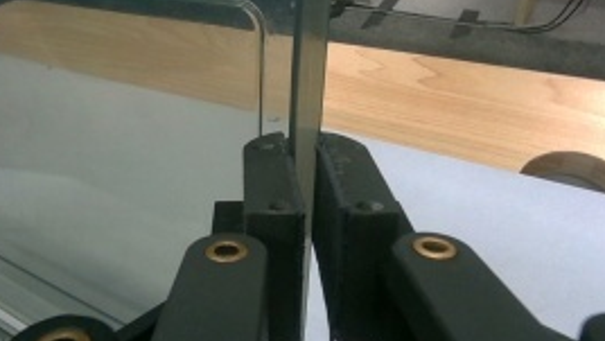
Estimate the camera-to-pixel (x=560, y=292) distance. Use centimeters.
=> 19.4 cm
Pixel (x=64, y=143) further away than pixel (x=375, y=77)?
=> No
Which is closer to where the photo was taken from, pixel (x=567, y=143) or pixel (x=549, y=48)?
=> Pixel (x=567, y=143)
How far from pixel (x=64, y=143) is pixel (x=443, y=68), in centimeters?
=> 24.2 cm
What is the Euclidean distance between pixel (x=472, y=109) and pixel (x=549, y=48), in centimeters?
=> 124.3 cm
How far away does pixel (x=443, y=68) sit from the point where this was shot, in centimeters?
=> 32.3 cm
